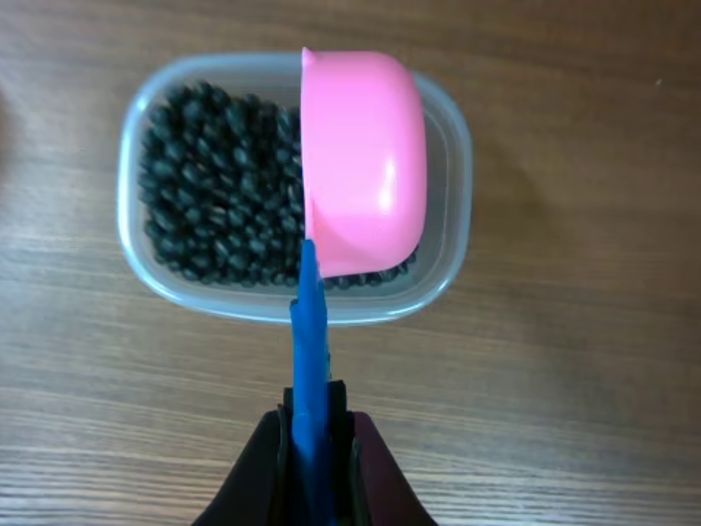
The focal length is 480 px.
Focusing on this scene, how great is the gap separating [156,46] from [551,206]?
0.26m

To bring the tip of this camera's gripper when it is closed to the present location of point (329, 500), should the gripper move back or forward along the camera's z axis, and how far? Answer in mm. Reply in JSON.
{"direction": "back", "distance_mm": 21}

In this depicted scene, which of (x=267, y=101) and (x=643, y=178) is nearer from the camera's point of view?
(x=267, y=101)

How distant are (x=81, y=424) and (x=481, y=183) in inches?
11.21

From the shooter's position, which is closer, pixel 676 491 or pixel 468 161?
pixel 468 161

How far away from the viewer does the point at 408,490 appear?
0.214ft

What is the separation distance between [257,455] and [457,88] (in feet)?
0.90

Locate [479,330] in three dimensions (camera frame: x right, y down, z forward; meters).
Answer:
(0.080, 0.042, 0.300)

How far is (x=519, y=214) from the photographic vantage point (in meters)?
0.30

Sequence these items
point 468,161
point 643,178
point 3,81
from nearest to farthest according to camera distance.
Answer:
point 468,161, point 3,81, point 643,178

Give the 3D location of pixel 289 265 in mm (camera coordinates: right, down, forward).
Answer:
(-31, 1, 240)

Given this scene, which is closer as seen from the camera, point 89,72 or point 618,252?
point 89,72

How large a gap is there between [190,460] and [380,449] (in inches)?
9.66

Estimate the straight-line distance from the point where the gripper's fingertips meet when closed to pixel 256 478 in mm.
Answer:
30

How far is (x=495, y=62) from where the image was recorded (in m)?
0.30

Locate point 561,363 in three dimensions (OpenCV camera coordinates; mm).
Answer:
(132, 63, 306)

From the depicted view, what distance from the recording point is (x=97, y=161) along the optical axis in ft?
0.90

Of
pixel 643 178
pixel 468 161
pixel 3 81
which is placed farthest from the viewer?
pixel 643 178

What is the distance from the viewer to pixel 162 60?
0.28 meters

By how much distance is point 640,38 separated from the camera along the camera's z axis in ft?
1.01

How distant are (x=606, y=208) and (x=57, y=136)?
341mm

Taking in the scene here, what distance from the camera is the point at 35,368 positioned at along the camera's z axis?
0.27 m

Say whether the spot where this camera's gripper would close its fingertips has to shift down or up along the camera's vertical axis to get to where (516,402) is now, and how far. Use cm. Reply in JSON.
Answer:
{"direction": "down", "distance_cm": 5.3}

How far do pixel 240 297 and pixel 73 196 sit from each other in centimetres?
14.0

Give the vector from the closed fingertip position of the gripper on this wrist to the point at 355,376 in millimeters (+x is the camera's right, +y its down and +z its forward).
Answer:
(9, 35, 197)

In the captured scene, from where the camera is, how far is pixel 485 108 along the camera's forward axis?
0.980ft

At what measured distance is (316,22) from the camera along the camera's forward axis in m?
0.29
